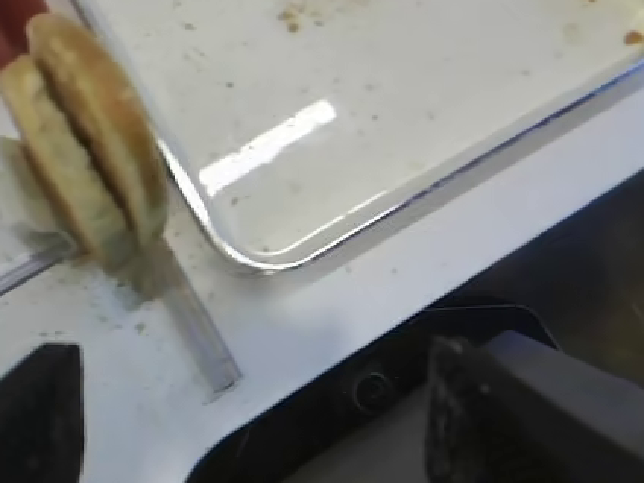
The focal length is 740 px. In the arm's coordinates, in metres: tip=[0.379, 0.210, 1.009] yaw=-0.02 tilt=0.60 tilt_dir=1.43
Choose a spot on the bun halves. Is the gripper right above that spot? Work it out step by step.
Bun halves: at (82, 135)
Where the gripper would land: (210, 391)
Gap right in the image ~ -0.046 m
Gap up in the image ~ 0.083 m
Image right, in the arm's axes = (cos(yaw), sin(yaw)) = (cos(-0.02), sin(-0.02)) = (1.000, -0.020)
Image up, in the arm's axes = (-sin(yaw), cos(yaw)) = (0.020, 1.000)
Move = gap right * image right + gap up * image up = -0.046 * (1.000, -0.020) + 0.083 * (0.020, 1.000) = (-0.044, 0.084) m
New position = tip + move = (0.379, 0.210) + (-0.044, 0.084) = (0.335, 0.294) m
Length of the move = sqrt((-0.044)**2 + 0.084**2) = 0.095 m
Lined up (within 0.02 m)? 0.095 >= 0.02, so no
